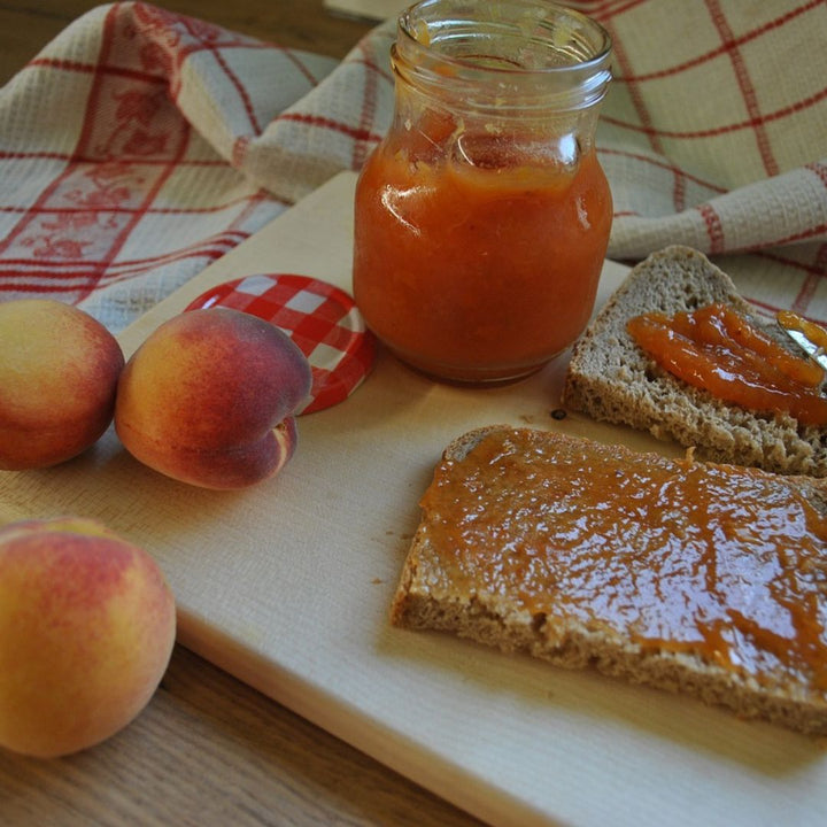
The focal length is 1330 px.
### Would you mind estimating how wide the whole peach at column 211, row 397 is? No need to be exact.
The whole peach at column 211, row 397 has a width of 57 millimetres.

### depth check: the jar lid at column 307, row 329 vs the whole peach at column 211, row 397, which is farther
Looking at the jar lid at column 307, row 329 and the whole peach at column 211, row 397, the one further back is the jar lid.

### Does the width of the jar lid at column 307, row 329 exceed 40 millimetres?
yes

